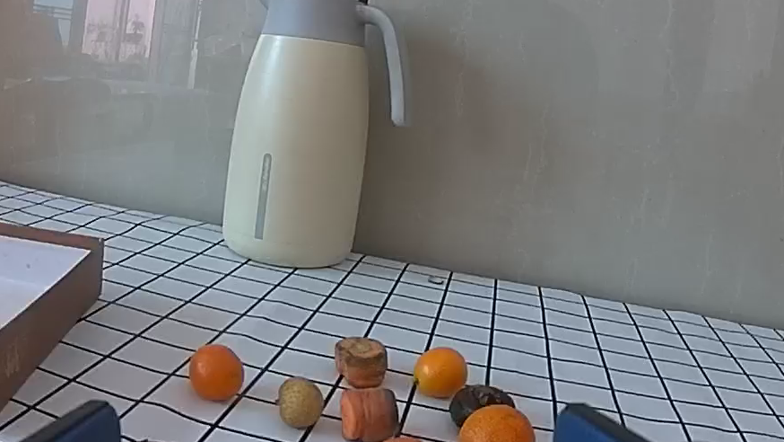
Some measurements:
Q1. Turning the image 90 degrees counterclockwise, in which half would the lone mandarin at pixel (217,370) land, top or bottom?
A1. Bottom.

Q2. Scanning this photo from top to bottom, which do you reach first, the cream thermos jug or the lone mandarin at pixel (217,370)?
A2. The cream thermos jug.

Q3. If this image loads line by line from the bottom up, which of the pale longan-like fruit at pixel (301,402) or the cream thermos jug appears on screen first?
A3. The pale longan-like fruit.

